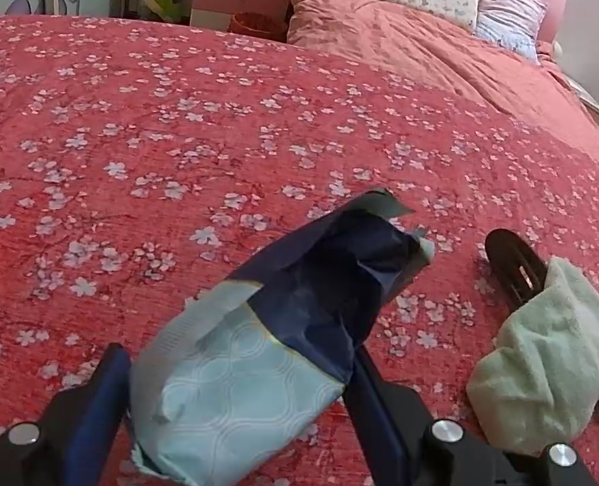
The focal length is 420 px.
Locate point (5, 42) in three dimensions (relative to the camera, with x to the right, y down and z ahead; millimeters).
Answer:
(-243, -177, 266)

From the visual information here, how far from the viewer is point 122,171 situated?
0.641 feet

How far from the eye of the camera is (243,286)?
100 mm

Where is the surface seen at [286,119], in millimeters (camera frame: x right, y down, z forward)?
(-7, -80, 266)

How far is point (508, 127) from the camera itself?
383 millimetres

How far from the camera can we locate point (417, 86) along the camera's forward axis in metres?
0.374

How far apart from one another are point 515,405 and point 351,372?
0.319 feet

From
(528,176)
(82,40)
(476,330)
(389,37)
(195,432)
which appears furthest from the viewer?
(389,37)

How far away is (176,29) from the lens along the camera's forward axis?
0.333 m

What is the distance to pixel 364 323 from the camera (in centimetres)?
10.9

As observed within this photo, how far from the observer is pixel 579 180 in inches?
14.29

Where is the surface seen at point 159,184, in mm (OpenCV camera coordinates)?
(-68, -29, 198)

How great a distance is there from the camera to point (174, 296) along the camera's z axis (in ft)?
0.523

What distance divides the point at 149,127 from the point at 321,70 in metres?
0.173

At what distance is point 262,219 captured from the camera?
0.200 m

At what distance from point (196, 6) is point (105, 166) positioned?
1.797 m

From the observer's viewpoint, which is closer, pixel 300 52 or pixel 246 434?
pixel 246 434

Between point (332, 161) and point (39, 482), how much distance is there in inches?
8.72

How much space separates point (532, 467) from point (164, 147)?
21.4cm

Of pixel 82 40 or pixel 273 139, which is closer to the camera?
pixel 273 139

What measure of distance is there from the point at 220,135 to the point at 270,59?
0.129 meters

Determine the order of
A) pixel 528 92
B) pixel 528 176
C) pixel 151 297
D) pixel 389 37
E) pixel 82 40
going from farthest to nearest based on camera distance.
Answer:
1. pixel 528 92
2. pixel 389 37
3. pixel 528 176
4. pixel 82 40
5. pixel 151 297

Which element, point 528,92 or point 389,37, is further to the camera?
point 528,92
